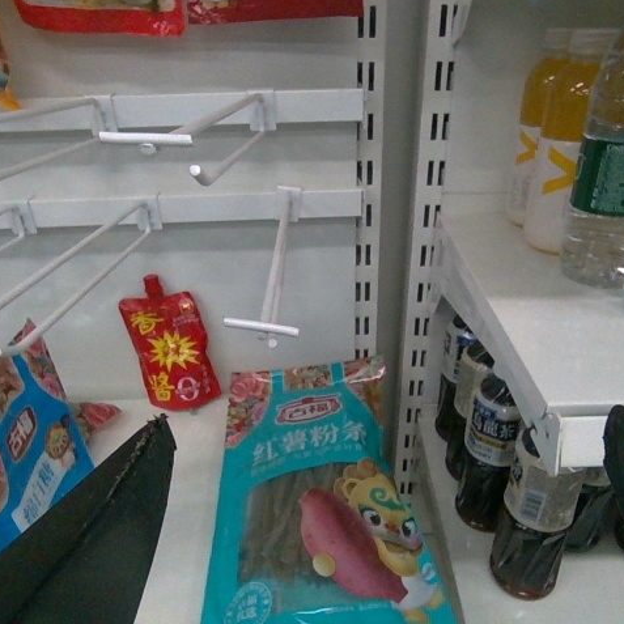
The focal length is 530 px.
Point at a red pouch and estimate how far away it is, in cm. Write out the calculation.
Position in the image: (164, 323)
Edge pixels: (138, 353), (205, 330)
Apparent size = sqrt((205 - 138)**2 + (353 - 330)**2) = 71 px
Real size ~ 8.5 cm
Depth = focal length * real size / apparent size = 530 * 8.5 / 71 = 63.5 cm
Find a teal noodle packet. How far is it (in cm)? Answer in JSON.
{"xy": [318, 542], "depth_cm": 44.4}
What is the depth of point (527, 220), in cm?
50.3
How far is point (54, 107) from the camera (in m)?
0.479
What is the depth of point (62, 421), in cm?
45.0
